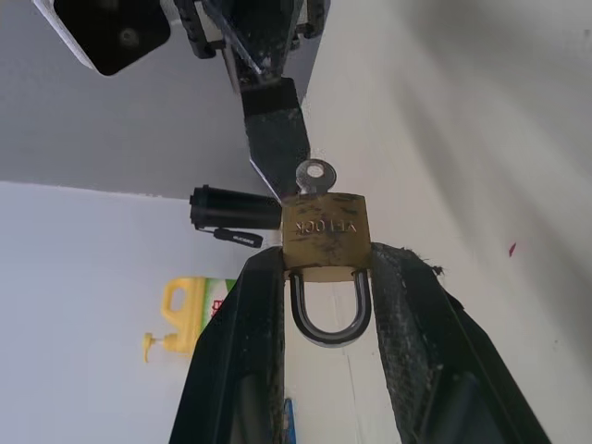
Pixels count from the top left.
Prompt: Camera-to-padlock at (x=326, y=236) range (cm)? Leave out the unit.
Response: 9.5

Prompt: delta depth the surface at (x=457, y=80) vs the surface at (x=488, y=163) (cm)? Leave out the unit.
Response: 3.3

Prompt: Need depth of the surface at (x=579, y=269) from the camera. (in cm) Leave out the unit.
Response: 13.6

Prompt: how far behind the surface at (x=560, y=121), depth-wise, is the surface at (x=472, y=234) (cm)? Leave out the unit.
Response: 4.6

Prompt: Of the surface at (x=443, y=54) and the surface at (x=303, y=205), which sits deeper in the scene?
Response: surface at (x=443, y=54)

